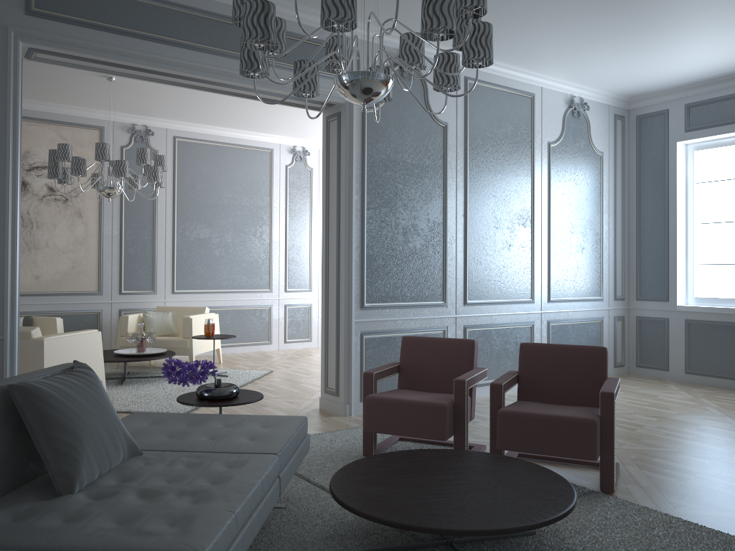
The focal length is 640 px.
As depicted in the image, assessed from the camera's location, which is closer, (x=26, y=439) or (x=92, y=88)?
(x=26, y=439)

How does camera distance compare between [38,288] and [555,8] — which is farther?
[38,288]

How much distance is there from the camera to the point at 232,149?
7.84 meters

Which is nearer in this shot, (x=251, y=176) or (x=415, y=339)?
(x=415, y=339)

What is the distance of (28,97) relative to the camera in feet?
21.0

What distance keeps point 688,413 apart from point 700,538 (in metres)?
2.43

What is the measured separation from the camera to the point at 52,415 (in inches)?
72.0

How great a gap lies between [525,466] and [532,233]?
333 centimetres

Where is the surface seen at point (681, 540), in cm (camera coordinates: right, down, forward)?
(117, 103, 236)

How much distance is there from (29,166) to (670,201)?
640 cm

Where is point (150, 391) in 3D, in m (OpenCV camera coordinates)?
(-1.79, 1.05, 5.25)

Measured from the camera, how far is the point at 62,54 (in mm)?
3471

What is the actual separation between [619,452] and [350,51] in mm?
2613

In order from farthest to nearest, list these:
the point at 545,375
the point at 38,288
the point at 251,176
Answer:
the point at 251,176 > the point at 38,288 > the point at 545,375

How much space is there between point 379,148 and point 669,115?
10.5 feet

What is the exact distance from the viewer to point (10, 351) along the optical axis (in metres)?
3.26

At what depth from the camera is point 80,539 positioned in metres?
1.49

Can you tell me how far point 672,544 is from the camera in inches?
91.9

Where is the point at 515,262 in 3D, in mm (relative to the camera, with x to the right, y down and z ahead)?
(1267, -12, 5440)

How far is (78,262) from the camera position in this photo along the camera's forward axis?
6815mm

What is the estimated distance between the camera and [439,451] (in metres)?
2.72

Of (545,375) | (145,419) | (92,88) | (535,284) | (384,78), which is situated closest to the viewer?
(384,78)

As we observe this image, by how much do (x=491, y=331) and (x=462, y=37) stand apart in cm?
327
